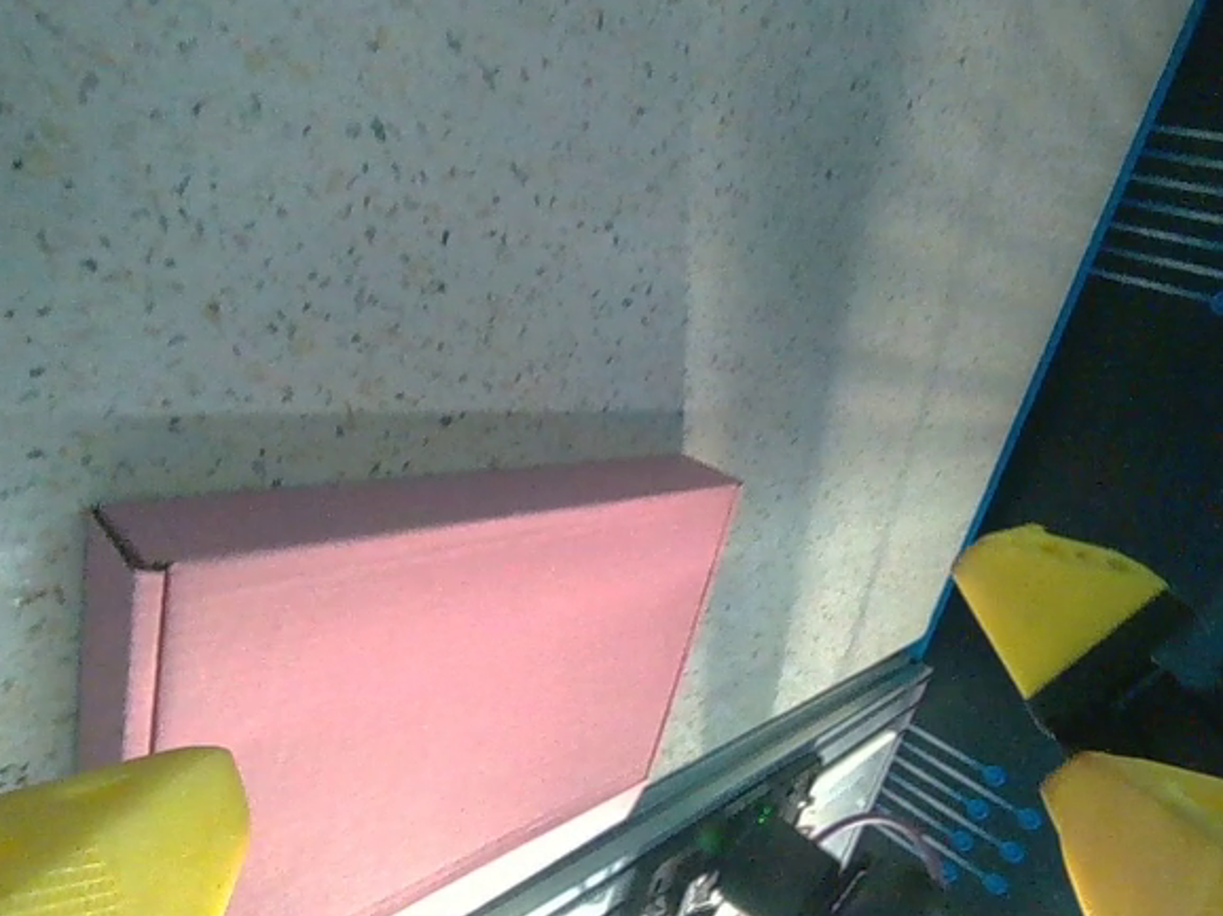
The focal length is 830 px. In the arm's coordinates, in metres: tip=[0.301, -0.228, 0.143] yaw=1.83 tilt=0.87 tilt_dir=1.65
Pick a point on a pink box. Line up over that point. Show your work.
Pink box: pixel (430, 663)
Spot straight below the gripper: (159, 418)
Gap right in the image ≈ 0.032 m
Gap up in the image ≈ -0.075 m
Image right, in the arm's axes = (cos(yaw), sin(yaw)) = (cos(1.83), sin(1.83)) = (-0.256, 0.967)
Image up, in the arm's axes = (-sin(yaw), cos(yaw)) = (-0.967, -0.256)
Move = gap right · image right + gap up · image up = 0.032 · (-0.256, 0.967) + (-0.075) · (-0.967, -0.256) = (0.064, 0.050) m
Goal = tip + move = (0.301, -0.228) + (0.064, 0.050) = (0.365, -0.178) m
Length of the move = √(0.064² + 0.050²) = 0.081 m
Lined up to begin with (within 0.02 m)? 0.081 ≥ 0.02, so no
